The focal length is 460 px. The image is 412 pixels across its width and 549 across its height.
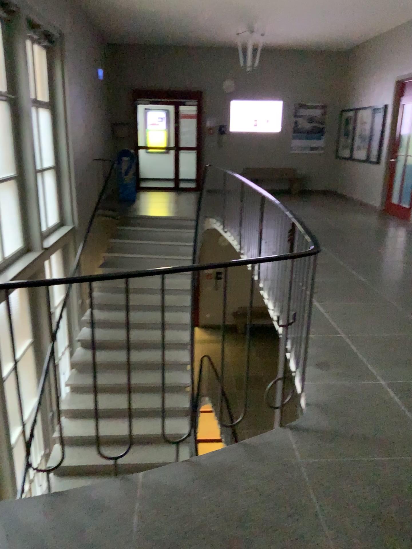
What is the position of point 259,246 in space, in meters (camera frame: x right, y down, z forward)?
(0.51, -0.21, 4.32)

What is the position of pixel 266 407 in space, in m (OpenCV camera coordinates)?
(0.32, 0.73, 2.41)

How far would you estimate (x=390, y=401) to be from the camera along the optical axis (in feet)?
8.43

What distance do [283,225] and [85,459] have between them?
108 inches

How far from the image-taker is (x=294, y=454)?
6.95 ft

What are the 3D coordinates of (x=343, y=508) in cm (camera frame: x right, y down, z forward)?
(55, 96, 182)

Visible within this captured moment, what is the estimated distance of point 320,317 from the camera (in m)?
3.74

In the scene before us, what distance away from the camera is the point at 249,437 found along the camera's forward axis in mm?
2248

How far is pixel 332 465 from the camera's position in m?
2.06

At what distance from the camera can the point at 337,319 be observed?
12.2ft

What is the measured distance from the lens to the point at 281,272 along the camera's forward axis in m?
4.19

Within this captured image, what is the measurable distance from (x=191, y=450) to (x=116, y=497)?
0.42m

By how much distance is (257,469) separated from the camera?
2.02m

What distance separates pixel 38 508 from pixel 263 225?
3.06 meters

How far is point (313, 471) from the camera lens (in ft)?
6.61

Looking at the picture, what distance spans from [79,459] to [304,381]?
4.59 ft
